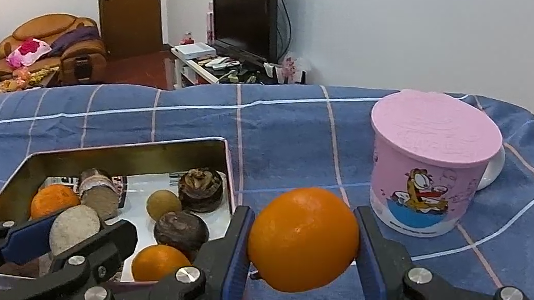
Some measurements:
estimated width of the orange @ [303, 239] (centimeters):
3.7
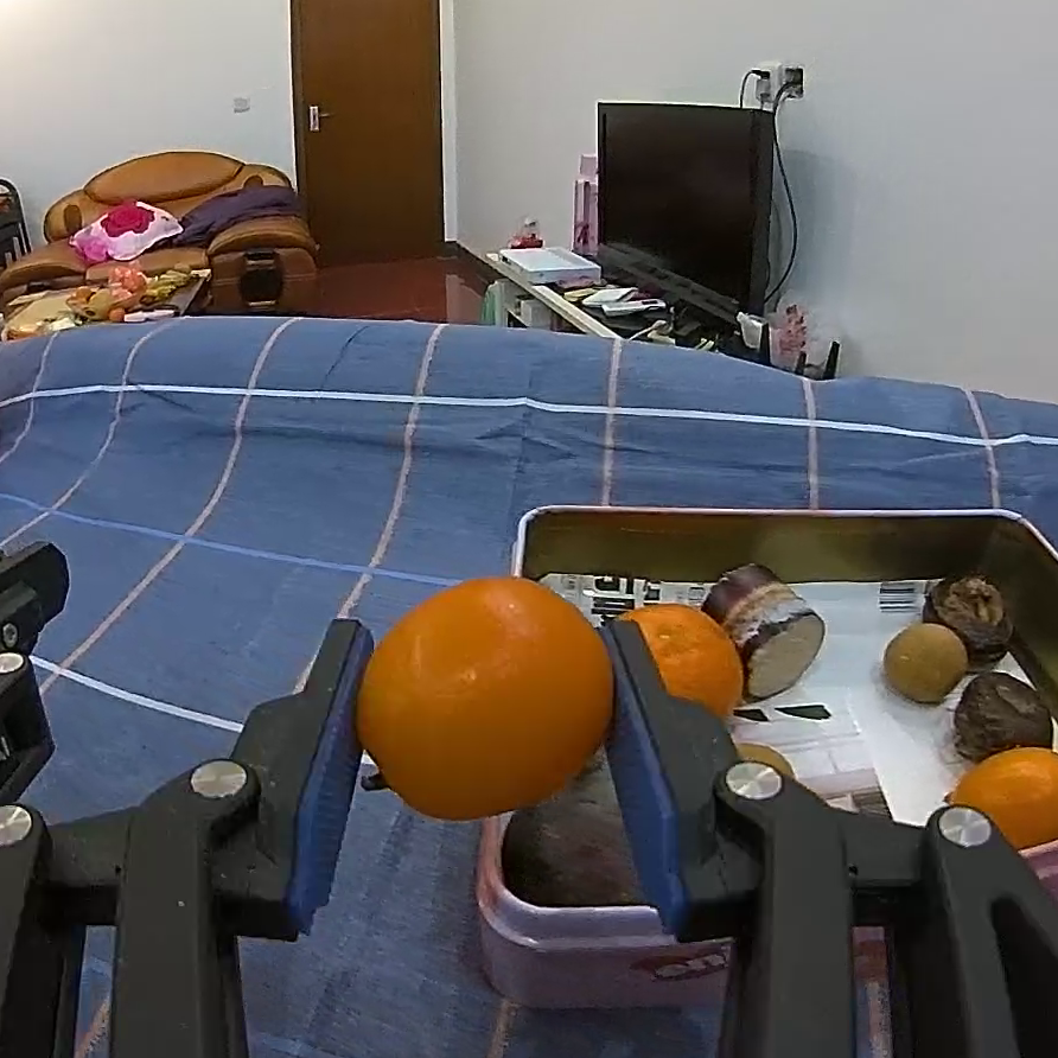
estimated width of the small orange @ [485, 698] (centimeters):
3.7
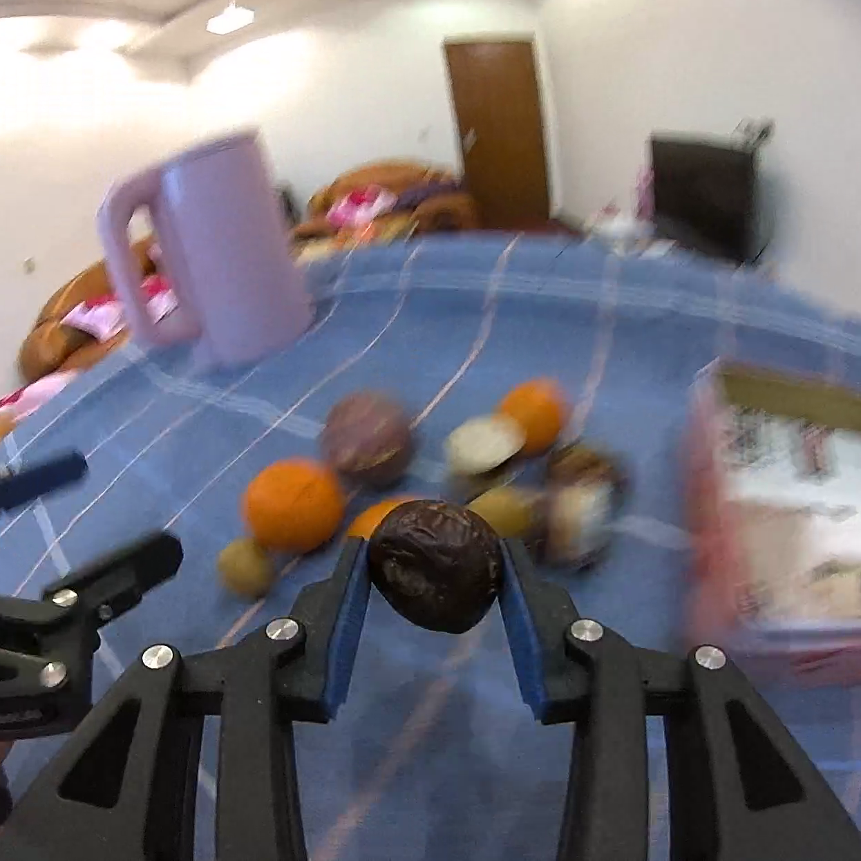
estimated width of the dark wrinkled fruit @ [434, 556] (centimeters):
3.5
